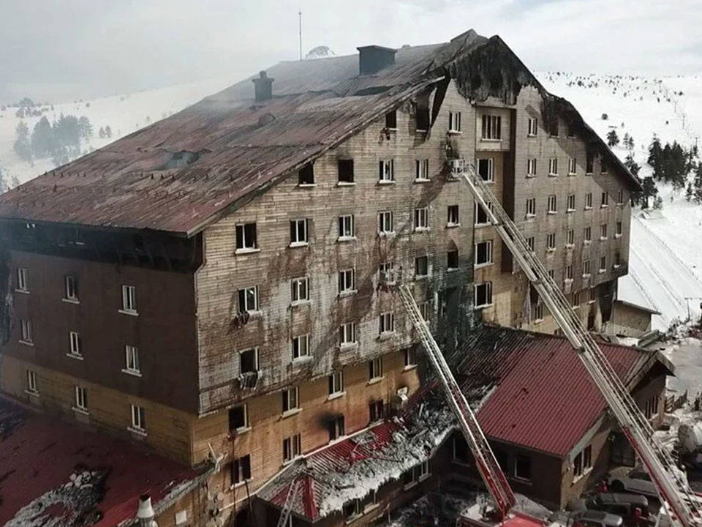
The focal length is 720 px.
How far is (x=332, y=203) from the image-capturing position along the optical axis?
1027 inches

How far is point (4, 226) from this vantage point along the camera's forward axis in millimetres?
29397

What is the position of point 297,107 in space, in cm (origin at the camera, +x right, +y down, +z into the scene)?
(-235, -693, 3198)

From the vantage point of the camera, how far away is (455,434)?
1128 inches

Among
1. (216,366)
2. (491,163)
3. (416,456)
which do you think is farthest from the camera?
(491,163)

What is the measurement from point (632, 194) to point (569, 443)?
2489cm

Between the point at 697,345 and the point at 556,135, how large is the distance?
23.3 meters

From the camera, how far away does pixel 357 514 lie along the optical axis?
2528cm

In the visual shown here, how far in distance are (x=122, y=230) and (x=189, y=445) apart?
7160 mm

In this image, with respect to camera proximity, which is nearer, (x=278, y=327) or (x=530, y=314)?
(x=278, y=327)

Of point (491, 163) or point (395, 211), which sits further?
point (491, 163)

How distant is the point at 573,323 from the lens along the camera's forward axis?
2785cm

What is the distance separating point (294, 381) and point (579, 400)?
10964 mm

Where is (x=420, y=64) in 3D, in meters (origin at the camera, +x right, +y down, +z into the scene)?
(3.08, -8.83, 31.92)

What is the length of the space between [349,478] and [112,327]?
31.9 feet

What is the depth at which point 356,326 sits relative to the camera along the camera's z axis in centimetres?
2752

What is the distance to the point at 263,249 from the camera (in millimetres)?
23816

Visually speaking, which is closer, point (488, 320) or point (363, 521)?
point (363, 521)

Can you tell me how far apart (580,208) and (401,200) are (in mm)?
15966

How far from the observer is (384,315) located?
1130 inches

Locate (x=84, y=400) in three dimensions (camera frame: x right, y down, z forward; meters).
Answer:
(-9.86, 5.05, 26.90)

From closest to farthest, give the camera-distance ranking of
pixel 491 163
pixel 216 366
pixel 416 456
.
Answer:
pixel 216 366, pixel 416 456, pixel 491 163

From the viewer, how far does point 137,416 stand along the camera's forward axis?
25025 mm
